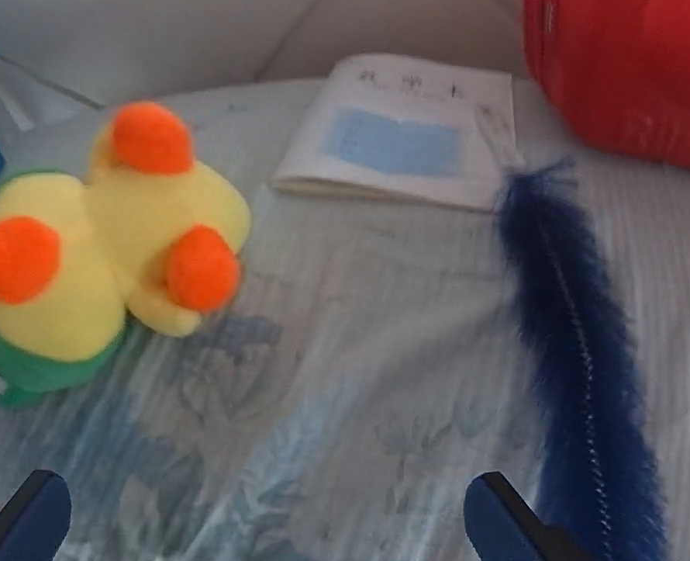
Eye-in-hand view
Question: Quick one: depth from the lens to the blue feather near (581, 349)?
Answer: 22.3 cm

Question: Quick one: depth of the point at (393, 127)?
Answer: 34.7 cm

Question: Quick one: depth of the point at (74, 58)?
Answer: 52.3 cm

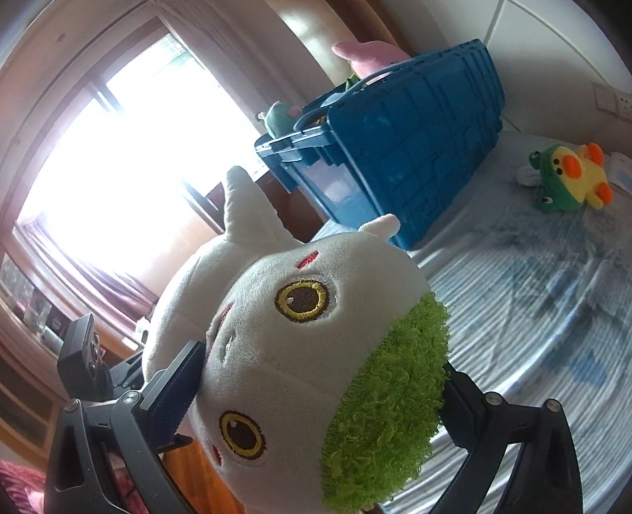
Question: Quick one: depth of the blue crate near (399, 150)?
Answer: 32.0 cm

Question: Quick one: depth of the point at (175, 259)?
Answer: 190.4 cm

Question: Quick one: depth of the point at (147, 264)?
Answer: 181.2 cm

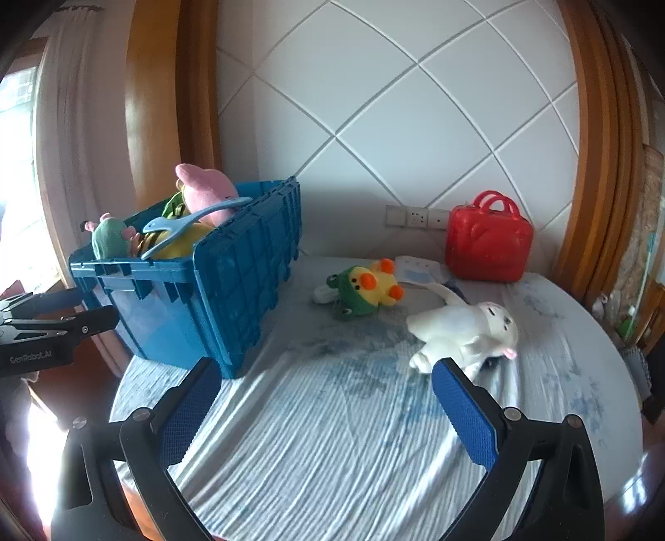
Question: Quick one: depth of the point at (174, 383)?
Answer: 46.6 cm

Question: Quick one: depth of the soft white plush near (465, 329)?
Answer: 44.8 cm

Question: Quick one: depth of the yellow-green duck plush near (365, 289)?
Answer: 62.2 cm

